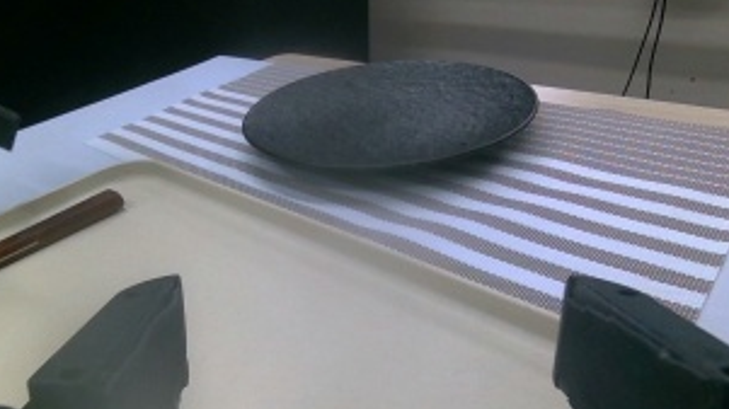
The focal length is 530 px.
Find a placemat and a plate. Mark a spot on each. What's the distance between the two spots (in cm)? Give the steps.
Placemat: at (611, 197), depth ≈ 28.6 cm
Plate: at (391, 114), depth ≈ 40.1 cm
Gap in the image plane ≈ 13.2 cm
Depth gap = 40.1 − 28.6 = 11.5 cm
Distance = √(gap in the image plane² + depth gap²) = √(13.2² + 11.5²) = 17.5 cm
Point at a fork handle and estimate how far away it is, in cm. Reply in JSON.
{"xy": [105, 204], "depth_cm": 33.1}
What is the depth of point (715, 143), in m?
0.319
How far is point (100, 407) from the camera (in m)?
0.065
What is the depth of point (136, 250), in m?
0.297
